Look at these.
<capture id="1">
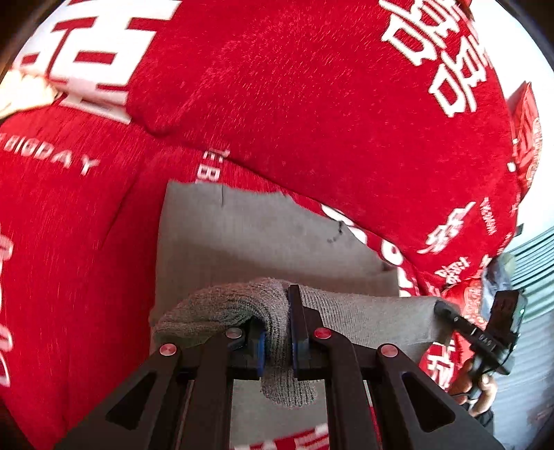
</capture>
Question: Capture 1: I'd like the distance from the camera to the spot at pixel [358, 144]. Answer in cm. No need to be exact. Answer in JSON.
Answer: {"estimate_cm": 25}

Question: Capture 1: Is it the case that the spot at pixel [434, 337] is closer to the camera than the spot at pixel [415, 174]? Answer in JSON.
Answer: {"estimate": true}

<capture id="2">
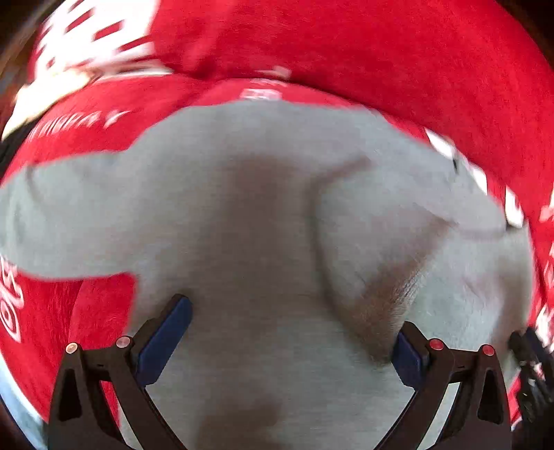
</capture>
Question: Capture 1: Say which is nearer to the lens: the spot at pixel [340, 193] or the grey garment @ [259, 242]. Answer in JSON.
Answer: {"estimate": "grey garment @ [259, 242]"}

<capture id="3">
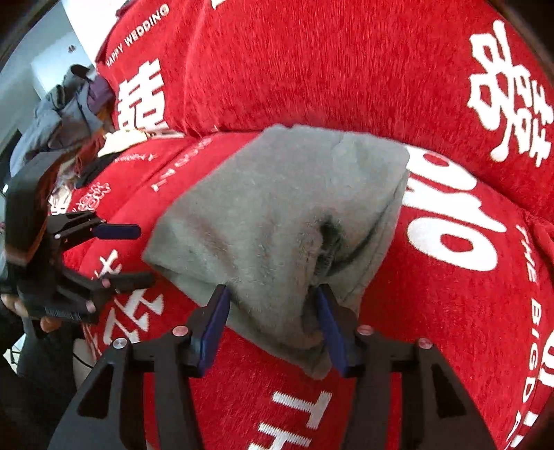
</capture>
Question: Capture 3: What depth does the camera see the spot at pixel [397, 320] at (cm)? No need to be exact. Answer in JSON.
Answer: {"estimate_cm": 13}

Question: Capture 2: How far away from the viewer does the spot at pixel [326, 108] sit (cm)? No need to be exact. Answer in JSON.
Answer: {"estimate_cm": 17}

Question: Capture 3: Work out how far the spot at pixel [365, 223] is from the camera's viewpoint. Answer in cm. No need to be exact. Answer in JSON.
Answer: {"estimate_cm": 15}

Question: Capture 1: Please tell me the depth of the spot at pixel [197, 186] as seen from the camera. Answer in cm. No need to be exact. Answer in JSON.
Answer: {"estimate_cm": 25}

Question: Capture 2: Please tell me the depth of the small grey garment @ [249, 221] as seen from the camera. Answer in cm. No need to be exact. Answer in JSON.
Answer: {"estimate_cm": 13}

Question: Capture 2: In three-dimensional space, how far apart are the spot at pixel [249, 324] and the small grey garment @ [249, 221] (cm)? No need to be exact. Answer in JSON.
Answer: {"estimate_cm": 6}

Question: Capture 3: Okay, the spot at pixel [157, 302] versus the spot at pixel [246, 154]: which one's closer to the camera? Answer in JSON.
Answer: {"estimate": "spot at pixel [157, 302]"}

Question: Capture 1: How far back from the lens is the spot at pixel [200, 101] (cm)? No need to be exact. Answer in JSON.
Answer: {"estimate_cm": 21}

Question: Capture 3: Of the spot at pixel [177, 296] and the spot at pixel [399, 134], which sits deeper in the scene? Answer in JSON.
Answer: {"estimate": "spot at pixel [399, 134]"}

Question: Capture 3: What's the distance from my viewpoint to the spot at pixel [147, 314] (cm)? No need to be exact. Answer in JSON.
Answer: {"estimate_cm": 18}

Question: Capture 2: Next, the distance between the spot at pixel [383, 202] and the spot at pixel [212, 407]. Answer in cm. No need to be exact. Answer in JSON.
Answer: {"estimate_cm": 18}

